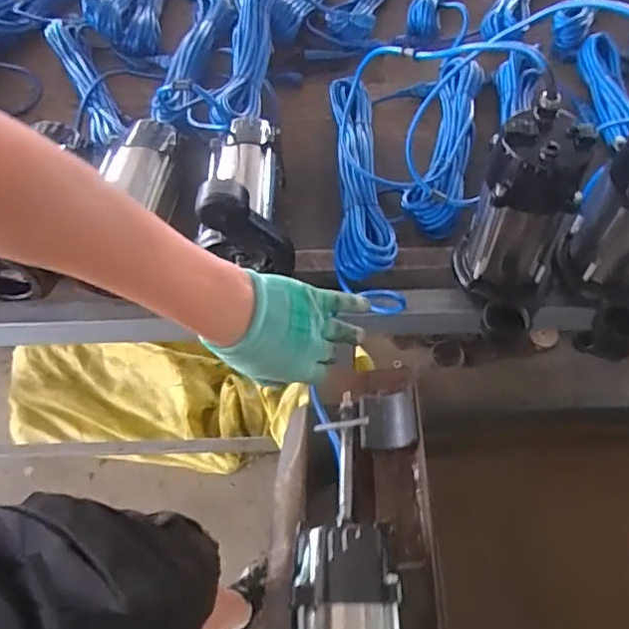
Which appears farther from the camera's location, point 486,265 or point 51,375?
point 51,375

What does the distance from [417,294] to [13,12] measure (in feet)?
2.74

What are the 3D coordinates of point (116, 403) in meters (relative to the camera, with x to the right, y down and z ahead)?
(-0.466, 0.207, 1.375)

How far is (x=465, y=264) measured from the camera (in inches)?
26.60

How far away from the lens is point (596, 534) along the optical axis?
732mm

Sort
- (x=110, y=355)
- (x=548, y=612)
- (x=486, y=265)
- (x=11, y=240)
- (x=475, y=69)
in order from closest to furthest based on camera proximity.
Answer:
(x=11, y=240) < (x=486, y=265) < (x=548, y=612) < (x=475, y=69) < (x=110, y=355)

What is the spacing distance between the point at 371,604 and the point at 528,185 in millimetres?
380

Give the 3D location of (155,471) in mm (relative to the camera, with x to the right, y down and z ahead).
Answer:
(-372, 369, 1373)

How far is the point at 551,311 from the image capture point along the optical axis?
0.66m

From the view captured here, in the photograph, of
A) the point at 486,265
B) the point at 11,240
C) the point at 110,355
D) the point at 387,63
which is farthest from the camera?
the point at 110,355

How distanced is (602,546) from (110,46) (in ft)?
3.50

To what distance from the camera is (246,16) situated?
2.931 ft

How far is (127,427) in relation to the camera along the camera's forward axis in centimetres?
136.6

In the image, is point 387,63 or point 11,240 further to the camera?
point 387,63

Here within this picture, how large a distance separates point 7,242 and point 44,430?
116.3 centimetres

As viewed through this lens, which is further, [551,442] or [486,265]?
[551,442]

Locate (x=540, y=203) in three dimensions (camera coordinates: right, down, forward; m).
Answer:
(0.217, -0.106, 0.513)

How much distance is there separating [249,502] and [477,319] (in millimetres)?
886

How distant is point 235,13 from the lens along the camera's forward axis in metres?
0.93

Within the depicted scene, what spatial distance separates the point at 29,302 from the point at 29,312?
0.051 ft

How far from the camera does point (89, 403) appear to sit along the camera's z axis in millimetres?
1393

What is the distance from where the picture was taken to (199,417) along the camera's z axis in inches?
52.79

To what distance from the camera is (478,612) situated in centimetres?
74.4
